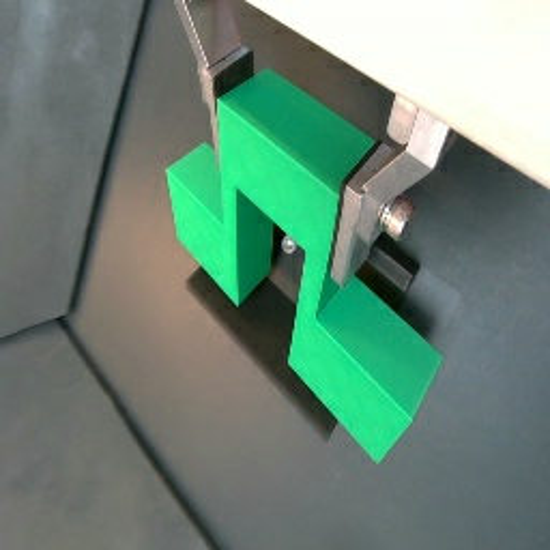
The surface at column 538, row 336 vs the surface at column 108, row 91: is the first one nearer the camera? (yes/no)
Yes.
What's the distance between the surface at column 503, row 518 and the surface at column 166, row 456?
0.257 m.
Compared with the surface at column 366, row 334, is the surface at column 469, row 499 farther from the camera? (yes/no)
Yes.
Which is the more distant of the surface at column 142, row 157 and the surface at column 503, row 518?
The surface at column 142, row 157.
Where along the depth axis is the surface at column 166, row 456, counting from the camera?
0.307 m.
